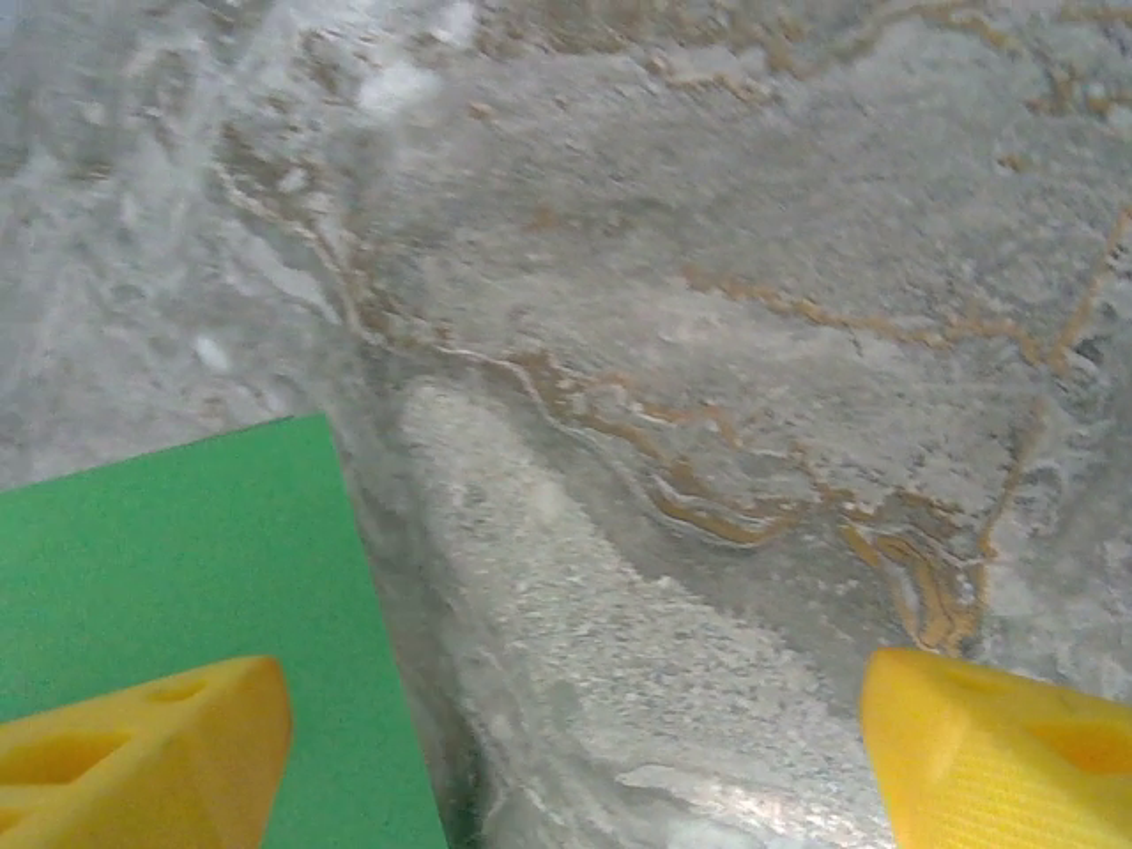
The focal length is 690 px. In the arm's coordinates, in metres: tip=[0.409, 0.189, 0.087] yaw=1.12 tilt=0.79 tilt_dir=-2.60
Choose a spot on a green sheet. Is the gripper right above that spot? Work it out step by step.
Green sheet: at (214, 549)
Where the gripper would land: (784, 580)
Gap right in the picture ≈ -0.108 m
Gap up in the picture ≈ 0.005 m
Picture right, in the arm's axes = (cos(yaw), sin(yaw)) = (cos(1.12), sin(1.12)) = (0.436, 0.900)
Picture up, in the arm's axes = (-sin(yaw), cos(yaw)) = (-0.900, 0.436)
Move = gap right × picture right + gap up × picture up = -0.108 × (0.436, 0.900) + 0.005 × (-0.900, 0.436) = (-0.052, -0.095) m
Target = tip + move = (0.409, 0.189) + (-0.052, -0.095) = (0.357, 0.094) m
Distance to move = √((-0.052)² + (-0.095)²) = 0.108 m
Lined up (within 0.02 m)? 0.108 ≥ 0.02, so no
